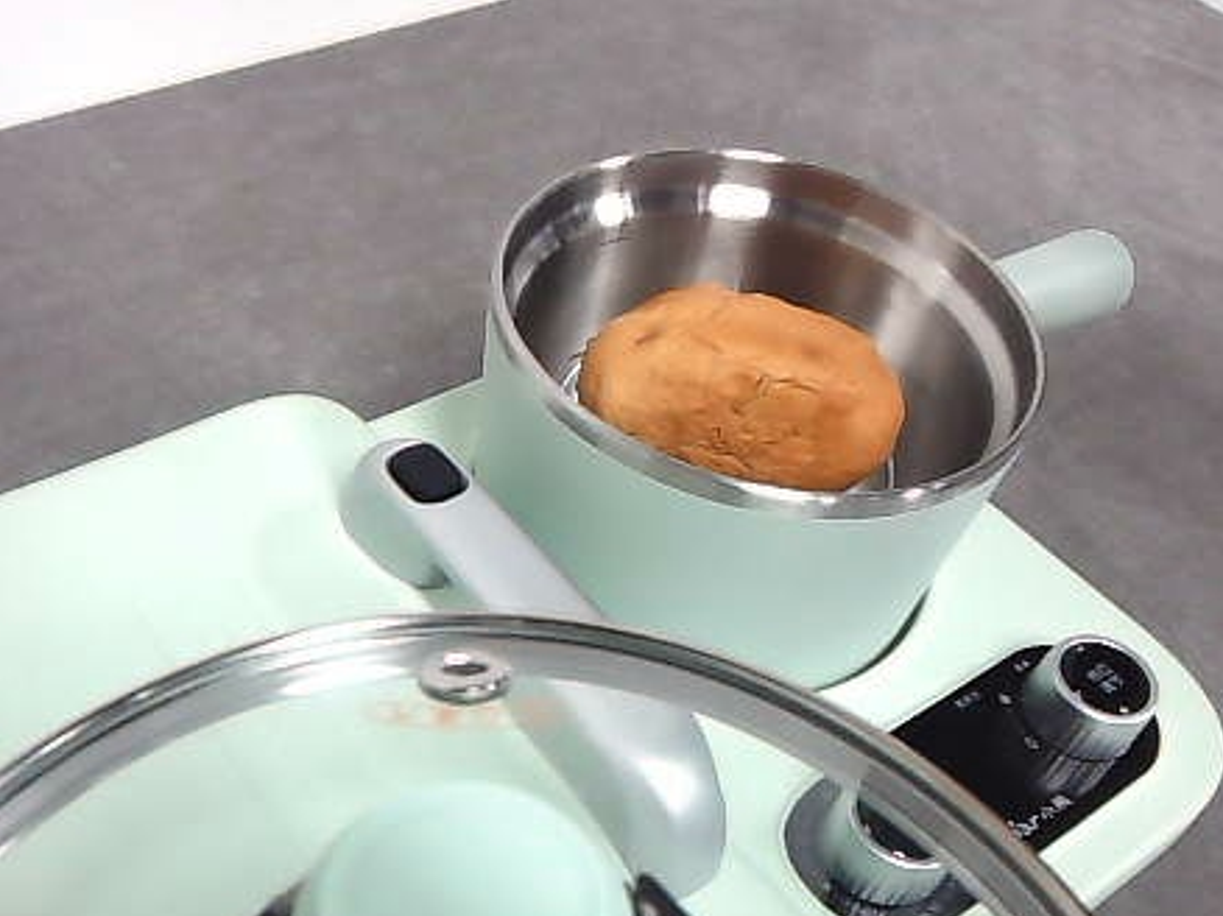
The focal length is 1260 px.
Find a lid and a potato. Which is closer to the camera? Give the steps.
Lid: pixel (110, 872), depth ≈ 29.2 cm
Potato: pixel (746, 389), depth ≈ 34.7 cm
Comparison: 29.2 < 34.7
Answer: lid
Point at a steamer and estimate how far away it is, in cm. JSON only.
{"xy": [741, 551], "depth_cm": 32.6}
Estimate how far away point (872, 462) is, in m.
0.350
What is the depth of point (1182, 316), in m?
0.622
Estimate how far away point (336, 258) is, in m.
0.588
